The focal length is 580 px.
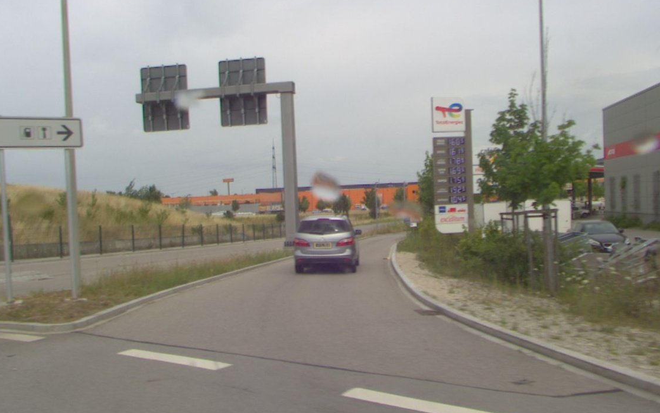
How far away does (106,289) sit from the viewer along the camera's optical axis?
11.4 meters

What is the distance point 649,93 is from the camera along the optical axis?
39.2 m

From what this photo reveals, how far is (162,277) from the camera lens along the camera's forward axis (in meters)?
12.2

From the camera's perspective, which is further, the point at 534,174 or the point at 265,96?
the point at 265,96

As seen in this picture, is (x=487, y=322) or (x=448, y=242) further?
(x=448, y=242)

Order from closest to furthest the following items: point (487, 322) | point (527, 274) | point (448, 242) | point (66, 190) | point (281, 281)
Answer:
point (487, 322) < point (281, 281) < point (527, 274) < point (448, 242) < point (66, 190)

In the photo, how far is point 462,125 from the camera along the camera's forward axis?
77.8 ft

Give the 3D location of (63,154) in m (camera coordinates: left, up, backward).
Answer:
(4.59, 0.86, -10.01)

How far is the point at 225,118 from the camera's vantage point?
2777 cm

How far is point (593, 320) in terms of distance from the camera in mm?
7959

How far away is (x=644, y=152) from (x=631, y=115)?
11.5ft

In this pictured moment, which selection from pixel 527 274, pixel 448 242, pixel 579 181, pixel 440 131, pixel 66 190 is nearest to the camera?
pixel 579 181

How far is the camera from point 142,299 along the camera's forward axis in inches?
408

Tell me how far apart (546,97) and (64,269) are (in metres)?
15.7

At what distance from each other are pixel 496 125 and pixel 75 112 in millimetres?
11921

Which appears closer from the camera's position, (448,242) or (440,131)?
(440,131)

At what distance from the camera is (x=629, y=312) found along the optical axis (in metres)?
8.68

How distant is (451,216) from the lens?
2365 cm

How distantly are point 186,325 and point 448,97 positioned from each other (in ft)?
58.8

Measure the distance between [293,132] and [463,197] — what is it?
809 centimetres

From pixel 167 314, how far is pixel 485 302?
512cm

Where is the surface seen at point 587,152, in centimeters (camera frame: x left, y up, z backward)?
(-576, 115, -1300)

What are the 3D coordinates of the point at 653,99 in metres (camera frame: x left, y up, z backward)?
(-21.41, 6.82, -38.54)
